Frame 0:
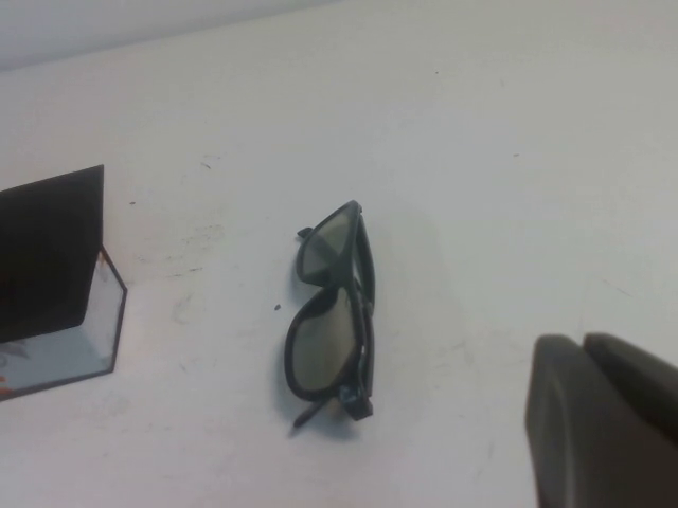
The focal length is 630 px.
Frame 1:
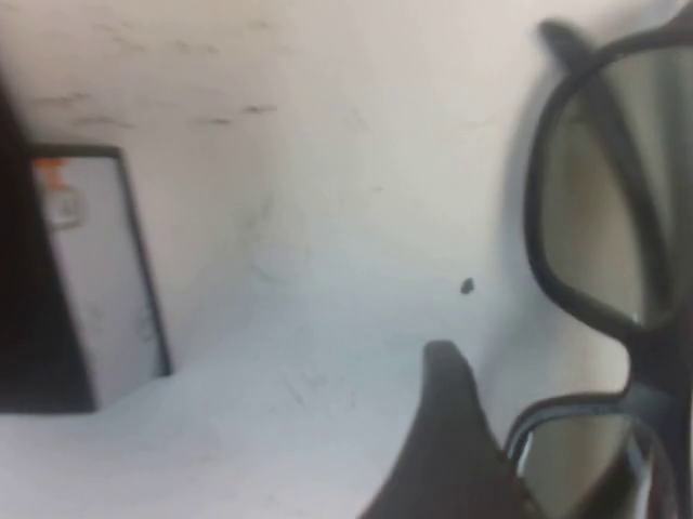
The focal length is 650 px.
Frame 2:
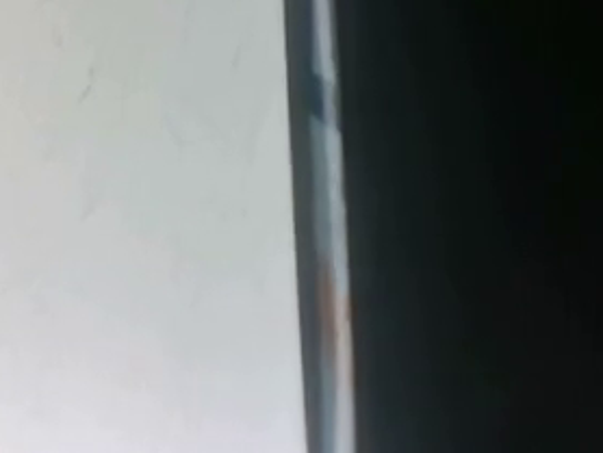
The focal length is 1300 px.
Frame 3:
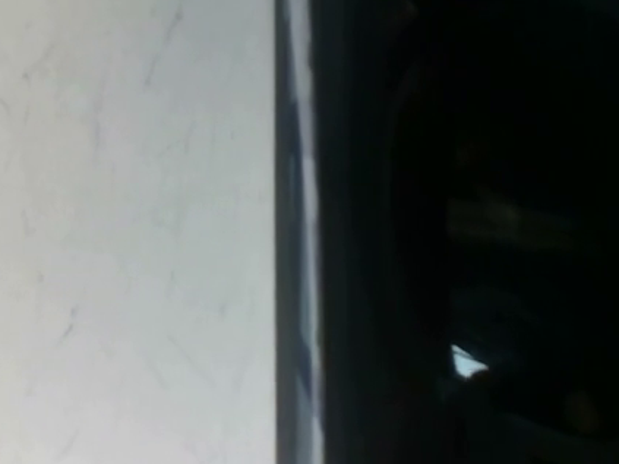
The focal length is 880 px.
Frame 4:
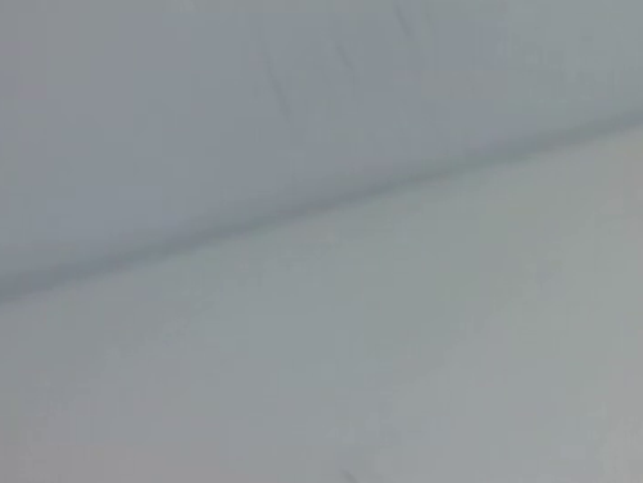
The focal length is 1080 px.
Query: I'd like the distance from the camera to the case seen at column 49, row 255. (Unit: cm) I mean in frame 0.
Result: 35.0
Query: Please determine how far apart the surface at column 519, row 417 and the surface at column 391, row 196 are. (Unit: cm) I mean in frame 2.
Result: 4.4
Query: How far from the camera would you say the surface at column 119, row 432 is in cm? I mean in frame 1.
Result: 19.6
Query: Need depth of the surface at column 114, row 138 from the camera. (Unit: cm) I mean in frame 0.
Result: 53.2
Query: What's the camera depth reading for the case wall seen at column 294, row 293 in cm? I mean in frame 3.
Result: 13.7
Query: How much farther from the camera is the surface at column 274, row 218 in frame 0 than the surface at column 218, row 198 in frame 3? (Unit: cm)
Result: 26.9
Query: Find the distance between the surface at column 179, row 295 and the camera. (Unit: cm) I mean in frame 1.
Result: 18.2
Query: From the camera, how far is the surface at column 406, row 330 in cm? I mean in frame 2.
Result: 21.9
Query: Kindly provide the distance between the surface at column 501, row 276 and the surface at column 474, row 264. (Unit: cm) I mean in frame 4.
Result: 2.5
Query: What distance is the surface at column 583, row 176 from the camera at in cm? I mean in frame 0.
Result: 38.2
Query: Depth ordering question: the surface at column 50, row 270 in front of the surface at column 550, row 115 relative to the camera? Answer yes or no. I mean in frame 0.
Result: yes
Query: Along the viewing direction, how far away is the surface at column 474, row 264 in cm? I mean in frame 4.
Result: 63.1
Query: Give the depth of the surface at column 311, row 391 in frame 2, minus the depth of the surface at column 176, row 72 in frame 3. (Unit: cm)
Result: 9.2
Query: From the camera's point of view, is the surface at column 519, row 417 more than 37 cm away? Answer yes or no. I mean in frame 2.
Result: no
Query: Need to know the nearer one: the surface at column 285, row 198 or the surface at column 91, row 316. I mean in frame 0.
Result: surface at column 91, row 316
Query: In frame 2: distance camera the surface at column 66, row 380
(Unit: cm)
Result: 21.8
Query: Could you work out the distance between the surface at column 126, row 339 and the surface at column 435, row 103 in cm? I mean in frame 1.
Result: 9.9
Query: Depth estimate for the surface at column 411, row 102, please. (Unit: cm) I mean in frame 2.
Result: 21.0
